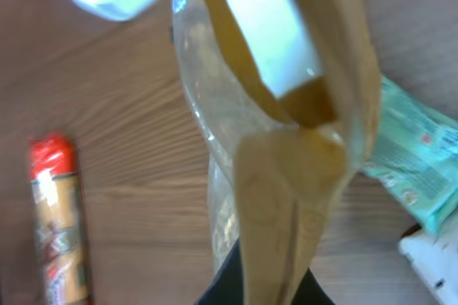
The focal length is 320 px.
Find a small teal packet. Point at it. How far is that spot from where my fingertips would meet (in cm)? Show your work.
Where the fingertips would meet: pixel (263, 243), depth ~ 9.5 cm
Small teal packet: pixel (432, 156), depth ~ 23.2 cm
Forward = object depth - fingertip depth = 23.2 - 9.5 = 13.7 cm
Right of the fingertips ~ 12.3 cm
Down from the fingertips ~ -1.3 cm
Total distance = sqrt(forward**2 + right**2 + down**2) = sqrt(13.7**2 + 12.3**2 + (-1.3)**2) = 18.5 cm
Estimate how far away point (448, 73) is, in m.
0.248
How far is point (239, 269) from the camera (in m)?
0.066
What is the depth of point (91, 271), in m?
0.466
